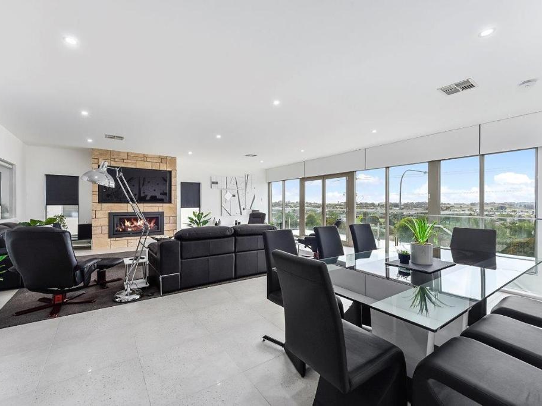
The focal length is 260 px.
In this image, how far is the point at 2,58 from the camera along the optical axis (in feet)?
7.56

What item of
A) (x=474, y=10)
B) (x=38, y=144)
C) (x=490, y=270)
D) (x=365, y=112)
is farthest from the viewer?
(x=38, y=144)

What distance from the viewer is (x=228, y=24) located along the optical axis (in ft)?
6.37

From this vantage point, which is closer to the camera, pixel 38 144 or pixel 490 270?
pixel 490 270

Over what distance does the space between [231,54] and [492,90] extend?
308cm

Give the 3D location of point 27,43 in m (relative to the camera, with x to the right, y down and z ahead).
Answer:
(-2.07, -1.35, 2.10)

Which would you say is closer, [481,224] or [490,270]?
[490,270]

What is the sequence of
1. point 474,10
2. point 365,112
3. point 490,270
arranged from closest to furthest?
point 474,10 < point 490,270 < point 365,112

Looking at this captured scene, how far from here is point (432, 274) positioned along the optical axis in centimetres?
209

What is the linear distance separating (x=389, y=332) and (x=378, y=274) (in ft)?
1.38

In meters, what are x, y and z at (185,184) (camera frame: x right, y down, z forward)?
(-2.81, -0.60, 8.34)

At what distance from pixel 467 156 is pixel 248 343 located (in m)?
4.96

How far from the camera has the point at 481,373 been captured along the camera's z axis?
118cm

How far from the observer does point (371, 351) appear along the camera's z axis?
4.39 feet

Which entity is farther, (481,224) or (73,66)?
(481,224)

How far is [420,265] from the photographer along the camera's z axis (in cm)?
236

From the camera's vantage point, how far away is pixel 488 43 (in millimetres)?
2225

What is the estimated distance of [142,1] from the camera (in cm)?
169

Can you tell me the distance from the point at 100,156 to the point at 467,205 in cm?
819

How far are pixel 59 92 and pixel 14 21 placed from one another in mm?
1372

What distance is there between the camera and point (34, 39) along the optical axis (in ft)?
6.72

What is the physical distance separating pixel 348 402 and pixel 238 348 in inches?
40.8

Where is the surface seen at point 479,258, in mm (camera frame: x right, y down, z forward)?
(2097, 564, 2712)
